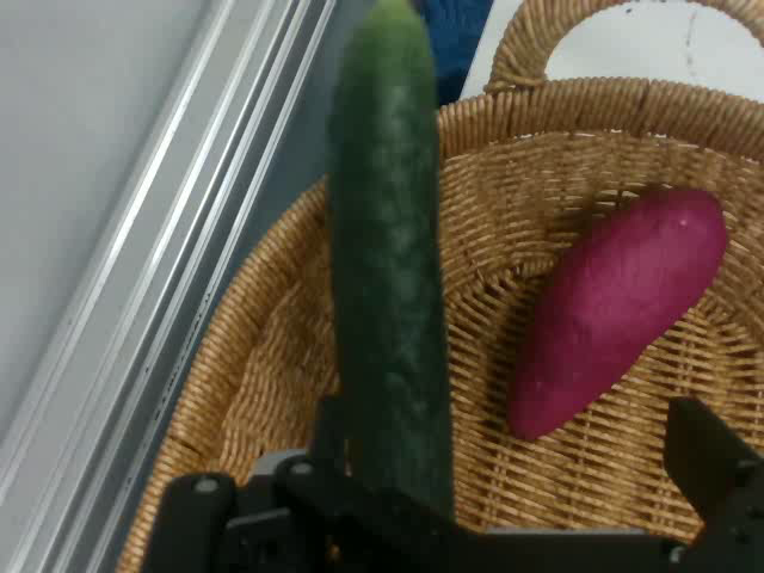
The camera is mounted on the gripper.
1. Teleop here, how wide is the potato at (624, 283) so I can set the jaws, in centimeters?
I'd say 4.3cm.
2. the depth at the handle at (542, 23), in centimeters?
The depth is 24.2cm.
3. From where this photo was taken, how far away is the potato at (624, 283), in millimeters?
Roughly 252mm from the viewpoint.
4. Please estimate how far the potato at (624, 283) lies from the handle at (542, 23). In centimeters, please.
They're about 9.3cm apart.
